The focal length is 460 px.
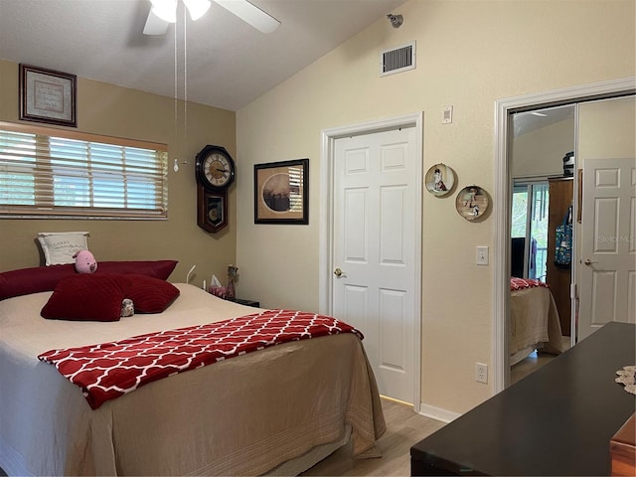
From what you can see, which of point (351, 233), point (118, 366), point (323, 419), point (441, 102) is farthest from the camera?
point (351, 233)

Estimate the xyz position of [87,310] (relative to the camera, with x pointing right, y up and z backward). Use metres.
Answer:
(-1.32, -0.41, -2.63)

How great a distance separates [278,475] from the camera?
220 cm

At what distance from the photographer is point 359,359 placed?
8.50ft

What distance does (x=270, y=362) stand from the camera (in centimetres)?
215

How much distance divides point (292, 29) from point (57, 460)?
9.50 ft

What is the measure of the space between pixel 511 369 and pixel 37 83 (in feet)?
12.0

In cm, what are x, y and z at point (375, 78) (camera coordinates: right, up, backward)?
(42, 119, -340)

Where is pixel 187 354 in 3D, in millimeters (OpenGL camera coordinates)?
(-553, -490, -1944)

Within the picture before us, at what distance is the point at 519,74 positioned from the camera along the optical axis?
8.96 feet

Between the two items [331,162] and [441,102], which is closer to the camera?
[441,102]

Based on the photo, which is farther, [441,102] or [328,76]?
[328,76]

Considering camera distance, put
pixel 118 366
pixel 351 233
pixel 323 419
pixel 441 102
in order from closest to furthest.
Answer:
pixel 118 366
pixel 323 419
pixel 441 102
pixel 351 233

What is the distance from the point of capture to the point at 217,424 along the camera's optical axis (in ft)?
6.35

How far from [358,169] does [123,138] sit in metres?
1.87

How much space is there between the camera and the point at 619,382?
111cm

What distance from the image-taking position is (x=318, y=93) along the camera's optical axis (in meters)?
3.77

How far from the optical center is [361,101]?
3.50 metres

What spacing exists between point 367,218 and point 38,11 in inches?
97.9

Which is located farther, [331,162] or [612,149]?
[331,162]

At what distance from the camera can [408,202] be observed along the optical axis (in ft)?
10.9

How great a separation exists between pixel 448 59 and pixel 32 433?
9.95 feet

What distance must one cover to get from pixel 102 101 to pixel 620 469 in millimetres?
3773
